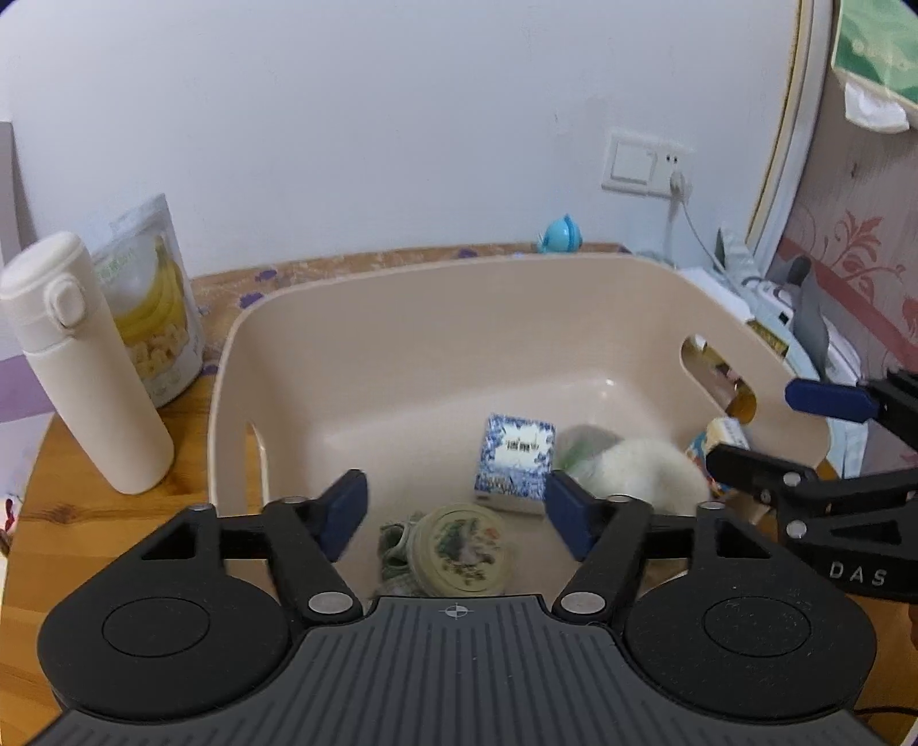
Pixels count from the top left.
If a second camera were placed far out along the first camera's view direction, facing back at it, which object would it see as more distant, the blue toy near (563, 234) or the banana-chip pouch near (155, 287)?
=> the banana-chip pouch
If you cut the photo vertically between the banana-chip pouch near (155, 287) and the blue toy near (563, 234), would the blue toy near (563, 234) be on the right-hand piece?
=> yes
